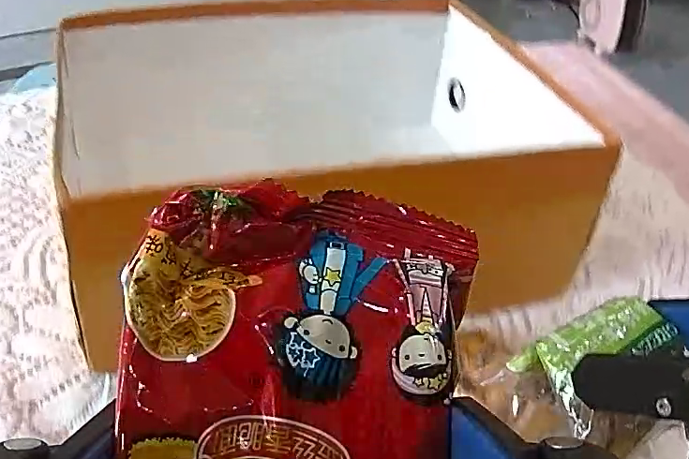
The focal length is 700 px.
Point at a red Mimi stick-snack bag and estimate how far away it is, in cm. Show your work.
Location: (288, 371)
Edges: (118, 392), (447, 433)
Apparent size = √((447 - 118)² + (433 - 392)²) = 332 px
True size ≈ 6.5 cm
Depth = focal length · true size / apparent size = 700 · 6.5 / 332 = 13.7 cm
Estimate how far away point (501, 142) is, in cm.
46.8
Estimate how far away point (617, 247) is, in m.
0.48
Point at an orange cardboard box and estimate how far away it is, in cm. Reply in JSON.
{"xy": [402, 100], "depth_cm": 54.1}
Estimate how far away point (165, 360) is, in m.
0.13
